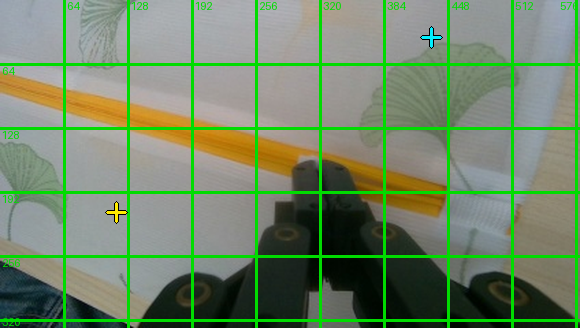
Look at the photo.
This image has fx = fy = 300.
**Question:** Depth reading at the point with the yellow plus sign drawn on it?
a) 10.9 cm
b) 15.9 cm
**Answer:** b)

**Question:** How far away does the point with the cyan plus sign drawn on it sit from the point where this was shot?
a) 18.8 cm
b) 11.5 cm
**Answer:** b)

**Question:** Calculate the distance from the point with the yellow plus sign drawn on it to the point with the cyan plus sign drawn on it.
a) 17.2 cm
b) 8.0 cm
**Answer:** a)

